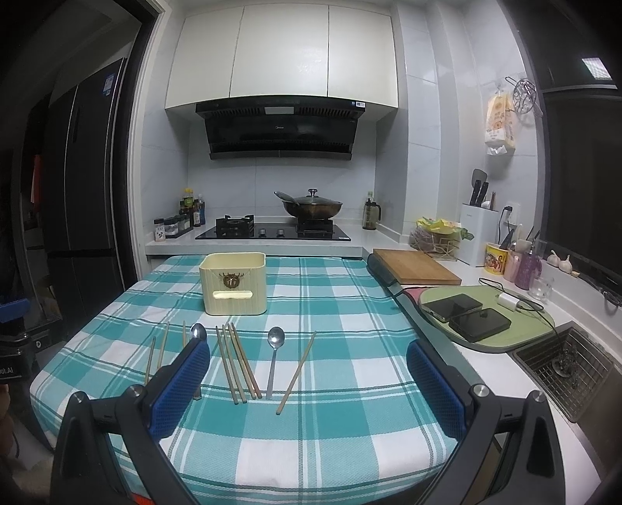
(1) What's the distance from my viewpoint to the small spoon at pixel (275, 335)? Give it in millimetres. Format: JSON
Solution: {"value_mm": 466}
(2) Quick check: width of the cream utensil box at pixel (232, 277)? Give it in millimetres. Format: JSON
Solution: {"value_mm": 155}
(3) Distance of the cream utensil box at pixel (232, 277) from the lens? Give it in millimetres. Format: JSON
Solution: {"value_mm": 527}
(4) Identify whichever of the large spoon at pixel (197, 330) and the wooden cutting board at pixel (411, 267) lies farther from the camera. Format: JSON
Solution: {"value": "wooden cutting board"}
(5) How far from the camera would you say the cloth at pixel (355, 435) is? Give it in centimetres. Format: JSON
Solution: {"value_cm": 27}
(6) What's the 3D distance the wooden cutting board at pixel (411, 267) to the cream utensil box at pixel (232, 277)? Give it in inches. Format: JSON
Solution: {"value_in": 21}
